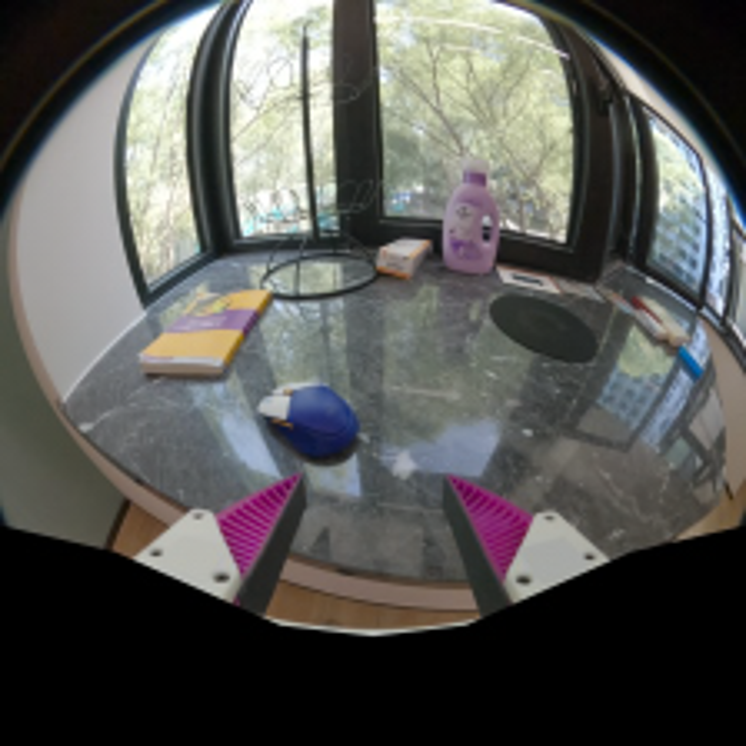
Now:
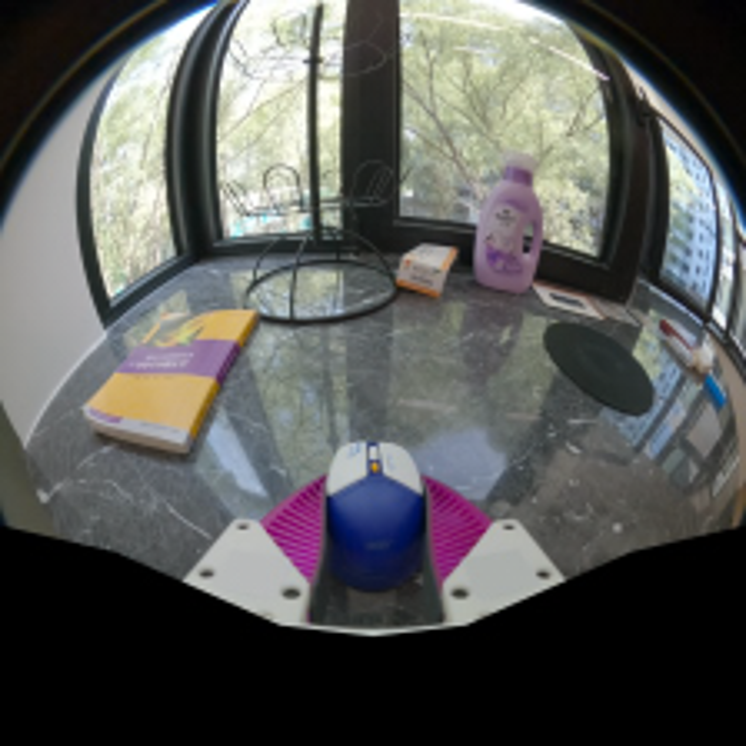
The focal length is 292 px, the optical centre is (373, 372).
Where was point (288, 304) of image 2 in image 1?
[294, 285]
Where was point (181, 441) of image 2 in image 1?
[218, 364]
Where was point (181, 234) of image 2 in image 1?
[204, 231]
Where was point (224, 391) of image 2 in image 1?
[248, 339]
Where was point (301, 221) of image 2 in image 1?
[303, 224]
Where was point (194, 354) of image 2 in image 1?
[226, 317]
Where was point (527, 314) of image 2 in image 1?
[485, 291]
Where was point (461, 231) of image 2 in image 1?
[434, 226]
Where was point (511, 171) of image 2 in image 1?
[467, 175]
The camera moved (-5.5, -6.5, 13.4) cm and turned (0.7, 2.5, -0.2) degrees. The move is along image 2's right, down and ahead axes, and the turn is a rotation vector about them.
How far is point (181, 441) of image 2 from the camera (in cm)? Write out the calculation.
Same point in image 1: (218, 364)
Lens distortion: too large to triangulate
Depth by eye ~ 20.4 cm
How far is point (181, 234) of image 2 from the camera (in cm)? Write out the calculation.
Same point in image 1: (204, 231)
Lens distortion: too large to triangulate
Depth by eye ~ 57.7 cm
